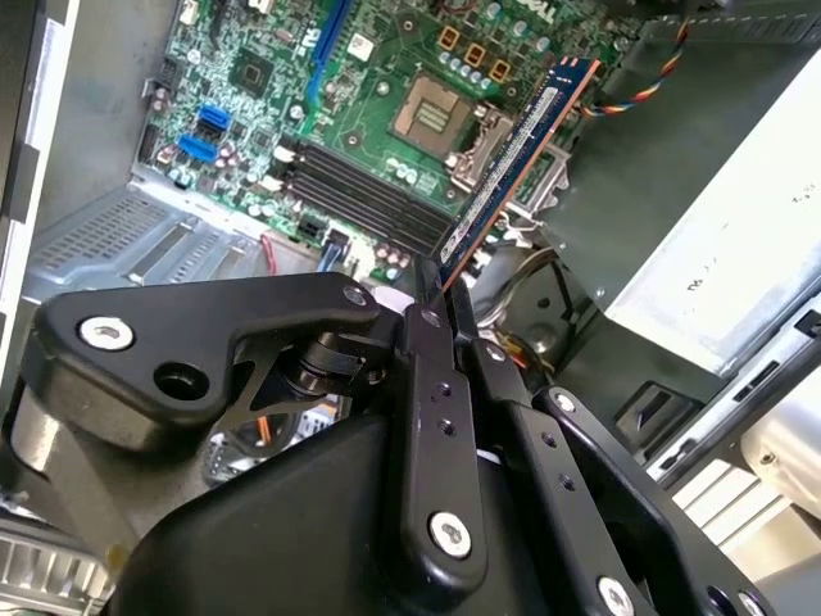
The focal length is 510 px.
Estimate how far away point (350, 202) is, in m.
0.345
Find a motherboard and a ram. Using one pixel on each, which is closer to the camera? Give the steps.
Motherboard: at (257, 76), depth ≈ 31.0 cm
Ram: at (513, 162), depth ≈ 14.7 cm
Depths: 14.7 < 31.0
Closer: ram
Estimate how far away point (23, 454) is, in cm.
7.1
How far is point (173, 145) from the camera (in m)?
0.325
